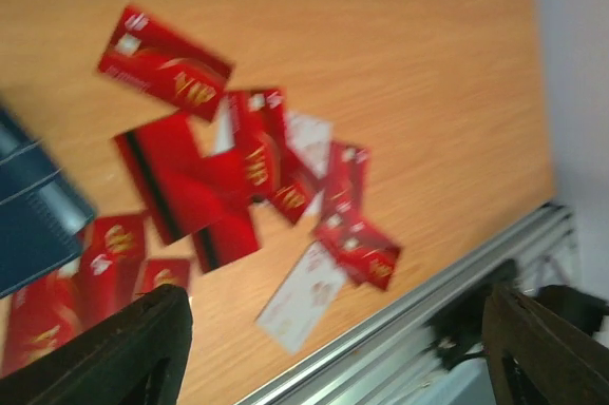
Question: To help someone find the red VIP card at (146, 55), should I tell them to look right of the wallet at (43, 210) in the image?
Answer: yes

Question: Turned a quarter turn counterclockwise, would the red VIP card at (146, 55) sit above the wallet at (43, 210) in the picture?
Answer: yes

